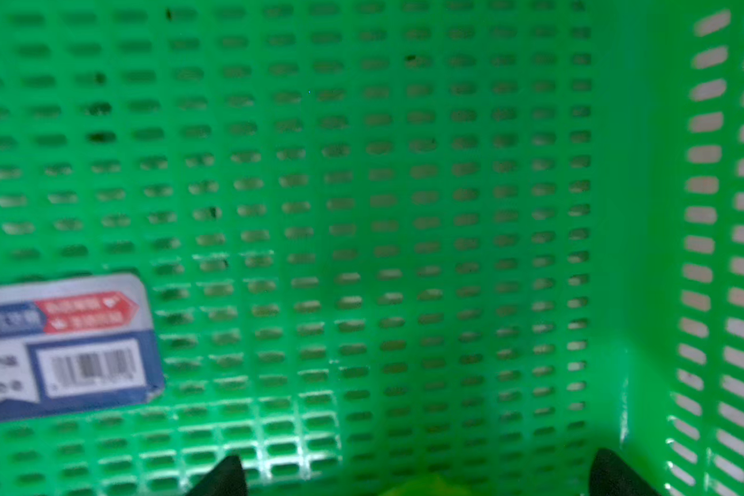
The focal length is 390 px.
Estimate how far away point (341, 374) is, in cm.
11.3
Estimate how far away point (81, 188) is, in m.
0.10
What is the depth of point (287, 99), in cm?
10.0
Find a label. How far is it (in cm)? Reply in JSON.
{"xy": [52, 347], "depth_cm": 10.3}
